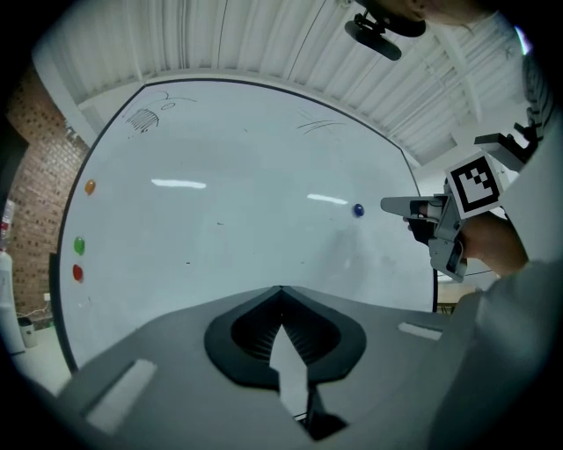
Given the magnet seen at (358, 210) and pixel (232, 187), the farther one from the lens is the magnet seen at (358, 210).
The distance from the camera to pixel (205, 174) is 0.20 meters.
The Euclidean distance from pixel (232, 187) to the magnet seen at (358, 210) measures 0.26 meters.
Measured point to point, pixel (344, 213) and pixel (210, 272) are 0.27 meters apart.
